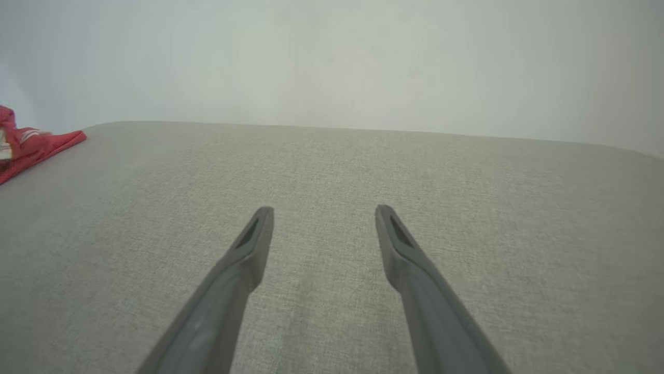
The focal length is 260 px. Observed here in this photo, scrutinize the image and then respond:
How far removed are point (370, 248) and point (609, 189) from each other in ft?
0.865

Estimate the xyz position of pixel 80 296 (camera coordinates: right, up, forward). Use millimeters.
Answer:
(-183, -65, 175)

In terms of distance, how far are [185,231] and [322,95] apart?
463 millimetres

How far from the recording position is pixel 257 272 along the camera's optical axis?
89 mm

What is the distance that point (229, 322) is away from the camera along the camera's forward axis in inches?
2.71

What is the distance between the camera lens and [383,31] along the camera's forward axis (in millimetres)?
481

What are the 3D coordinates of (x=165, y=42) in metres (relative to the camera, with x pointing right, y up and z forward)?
(-0.406, 0.398, 0.597)

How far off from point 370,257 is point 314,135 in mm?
254

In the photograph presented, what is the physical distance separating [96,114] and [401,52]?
3.048 ft

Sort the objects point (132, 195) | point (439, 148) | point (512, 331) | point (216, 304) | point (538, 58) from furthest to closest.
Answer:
point (538, 58)
point (439, 148)
point (132, 195)
point (512, 331)
point (216, 304)

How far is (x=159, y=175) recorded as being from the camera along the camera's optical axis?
289 mm

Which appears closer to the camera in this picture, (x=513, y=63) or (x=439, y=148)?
(x=439, y=148)

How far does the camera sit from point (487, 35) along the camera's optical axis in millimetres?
443

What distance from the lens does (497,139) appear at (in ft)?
1.174

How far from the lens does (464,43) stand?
0.459 metres

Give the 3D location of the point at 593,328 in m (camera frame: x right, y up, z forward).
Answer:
(0.155, -0.072, 0.143)

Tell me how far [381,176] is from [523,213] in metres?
0.131

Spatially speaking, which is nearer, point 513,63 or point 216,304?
point 216,304

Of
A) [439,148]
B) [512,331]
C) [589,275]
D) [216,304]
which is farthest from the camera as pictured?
[439,148]

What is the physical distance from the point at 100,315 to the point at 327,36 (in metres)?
0.560

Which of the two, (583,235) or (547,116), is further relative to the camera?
(547,116)

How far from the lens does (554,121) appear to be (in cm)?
48.9

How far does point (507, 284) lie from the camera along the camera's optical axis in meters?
0.167
